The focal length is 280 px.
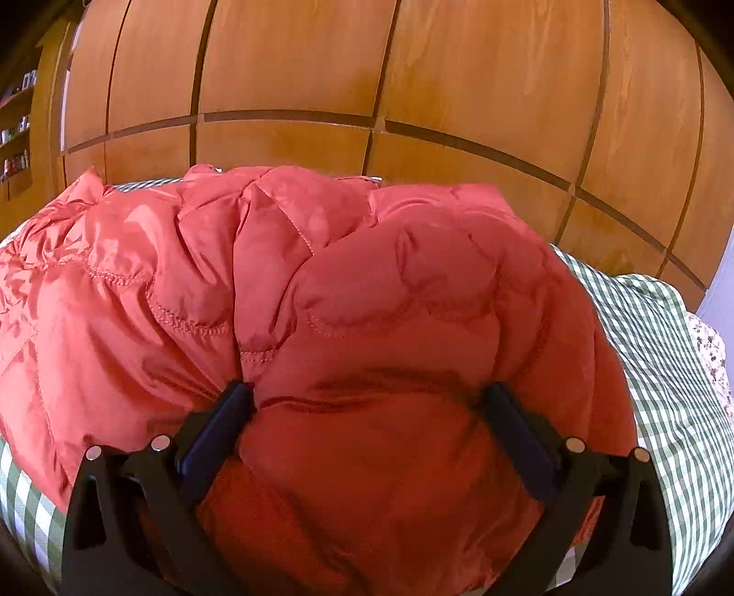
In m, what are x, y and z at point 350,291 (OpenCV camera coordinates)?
(-0.006, -0.008, 0.113)

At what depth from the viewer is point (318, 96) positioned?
38.9 cm

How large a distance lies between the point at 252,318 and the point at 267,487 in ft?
0.237

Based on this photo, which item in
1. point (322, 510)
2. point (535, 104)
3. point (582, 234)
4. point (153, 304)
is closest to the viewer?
point (322, 510)

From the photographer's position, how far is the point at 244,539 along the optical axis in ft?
0.210

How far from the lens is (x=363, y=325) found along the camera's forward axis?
11.1 cm

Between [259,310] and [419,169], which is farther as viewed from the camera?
[419,169]

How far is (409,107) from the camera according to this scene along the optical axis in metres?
0.387

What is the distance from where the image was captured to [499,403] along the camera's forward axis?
9.4 cm

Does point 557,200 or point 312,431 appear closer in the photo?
point 312,431

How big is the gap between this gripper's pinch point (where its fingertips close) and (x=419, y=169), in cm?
45.4

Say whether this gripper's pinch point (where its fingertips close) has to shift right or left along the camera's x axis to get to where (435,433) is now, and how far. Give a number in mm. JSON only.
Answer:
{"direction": "right", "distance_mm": 25}

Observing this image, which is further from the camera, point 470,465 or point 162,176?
point 162,176

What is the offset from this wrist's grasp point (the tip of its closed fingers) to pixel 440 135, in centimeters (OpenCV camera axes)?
(13.0, -34.3, 28.5)

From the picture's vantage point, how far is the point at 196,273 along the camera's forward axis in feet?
0.391

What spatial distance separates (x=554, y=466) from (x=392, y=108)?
0.513 metres

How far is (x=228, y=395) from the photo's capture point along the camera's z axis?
95 millimetres

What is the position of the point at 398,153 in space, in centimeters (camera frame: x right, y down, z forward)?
(5.9, -28.1, 44.8)

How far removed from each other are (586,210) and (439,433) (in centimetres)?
61.3

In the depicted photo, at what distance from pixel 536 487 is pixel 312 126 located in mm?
555

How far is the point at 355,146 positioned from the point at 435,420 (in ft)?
1.604

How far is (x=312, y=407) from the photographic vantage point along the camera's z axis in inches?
3.92

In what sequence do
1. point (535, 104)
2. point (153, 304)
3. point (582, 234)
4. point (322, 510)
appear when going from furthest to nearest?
point (582, 234)
point (535, 104)
point (153, 304)
point (322, 510)

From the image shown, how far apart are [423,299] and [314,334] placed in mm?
47

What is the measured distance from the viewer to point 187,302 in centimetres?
11.5

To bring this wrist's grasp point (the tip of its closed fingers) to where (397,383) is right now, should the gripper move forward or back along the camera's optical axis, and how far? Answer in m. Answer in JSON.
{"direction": "back", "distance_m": 0.025}

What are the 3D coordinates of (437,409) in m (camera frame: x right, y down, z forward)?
(0.028, 0.038, 0.101)
